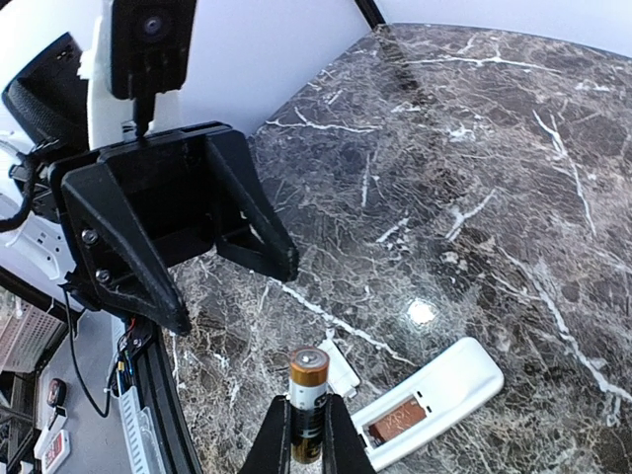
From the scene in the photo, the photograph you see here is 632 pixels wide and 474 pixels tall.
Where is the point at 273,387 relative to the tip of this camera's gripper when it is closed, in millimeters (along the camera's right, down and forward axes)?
(-33, 94, 214)

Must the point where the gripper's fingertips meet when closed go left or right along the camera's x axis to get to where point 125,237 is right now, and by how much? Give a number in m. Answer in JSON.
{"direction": "left", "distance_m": 0.061}

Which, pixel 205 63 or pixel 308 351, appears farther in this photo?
pixel 205 63

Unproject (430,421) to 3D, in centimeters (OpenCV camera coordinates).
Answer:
(8.5, 12.6, 19.9)

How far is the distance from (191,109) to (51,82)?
0.490 meters

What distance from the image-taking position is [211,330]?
1.311ft

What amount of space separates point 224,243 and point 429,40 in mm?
539

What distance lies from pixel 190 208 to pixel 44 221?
14.14 inches

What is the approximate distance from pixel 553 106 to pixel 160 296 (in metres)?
0.411

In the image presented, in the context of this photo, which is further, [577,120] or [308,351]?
[577,120]

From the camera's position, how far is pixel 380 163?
1.301 ft

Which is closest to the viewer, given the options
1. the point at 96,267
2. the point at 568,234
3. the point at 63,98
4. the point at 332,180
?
the point at 96,267

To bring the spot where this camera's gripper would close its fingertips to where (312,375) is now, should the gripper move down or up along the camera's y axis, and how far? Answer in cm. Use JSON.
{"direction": "up", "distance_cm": 1.8}

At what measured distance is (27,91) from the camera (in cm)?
14.1

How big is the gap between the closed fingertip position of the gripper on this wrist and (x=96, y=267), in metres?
0.107

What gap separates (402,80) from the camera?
0.471 m

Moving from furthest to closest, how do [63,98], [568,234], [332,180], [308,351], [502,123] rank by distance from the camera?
[332,180]
[502,123]
[568,234]
[63,98]
[308,351]

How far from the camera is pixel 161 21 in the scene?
104mm

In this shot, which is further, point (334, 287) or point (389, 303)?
point (334, 287)

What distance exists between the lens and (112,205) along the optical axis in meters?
0.109

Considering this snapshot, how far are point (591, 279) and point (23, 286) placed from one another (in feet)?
3.089

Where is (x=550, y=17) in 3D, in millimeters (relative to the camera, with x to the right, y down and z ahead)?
(360, -326, 335)

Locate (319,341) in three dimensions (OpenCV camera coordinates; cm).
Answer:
(1.2, 9.7, 30.9)

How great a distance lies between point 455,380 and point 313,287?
180 millimetres

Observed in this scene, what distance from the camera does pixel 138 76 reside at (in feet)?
0.370

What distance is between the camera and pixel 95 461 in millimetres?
377

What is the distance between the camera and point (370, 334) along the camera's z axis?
284 mm
